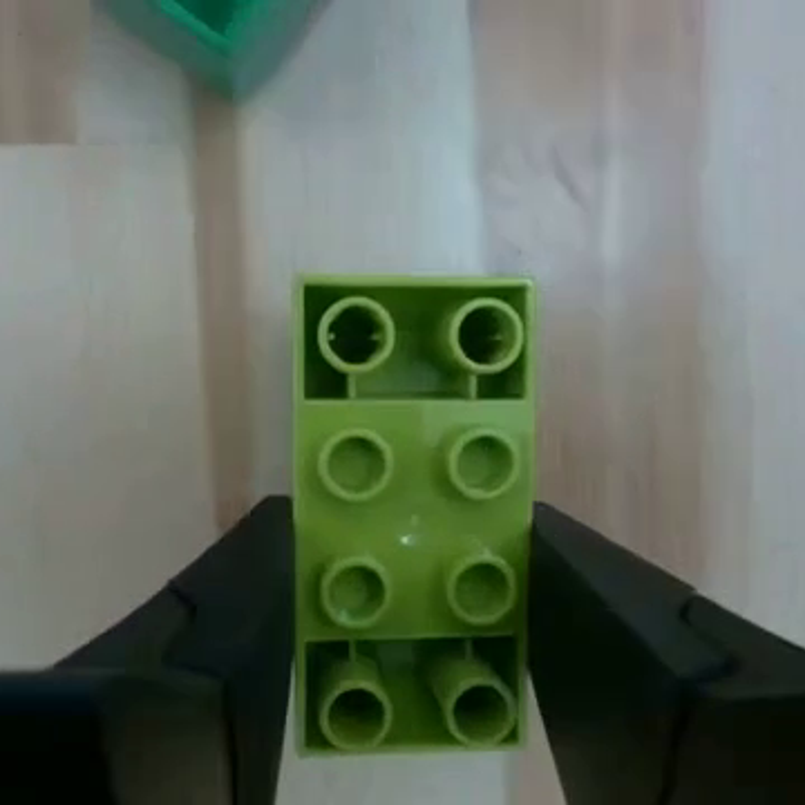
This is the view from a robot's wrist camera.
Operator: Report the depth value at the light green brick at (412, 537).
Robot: Estimated at 95 millimetres.
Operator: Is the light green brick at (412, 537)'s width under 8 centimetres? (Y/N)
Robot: Y.
